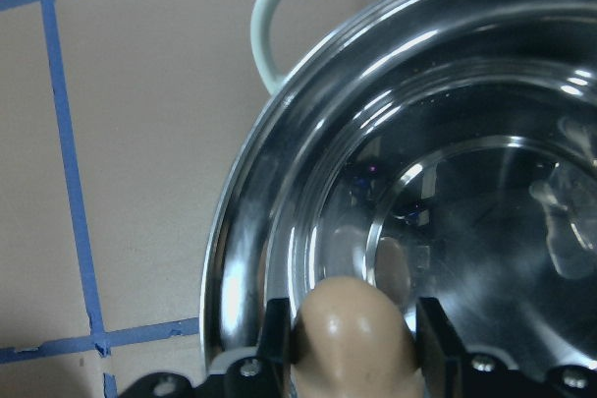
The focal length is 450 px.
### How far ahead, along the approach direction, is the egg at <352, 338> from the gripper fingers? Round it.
2cm

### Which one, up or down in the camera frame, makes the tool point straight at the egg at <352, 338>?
down

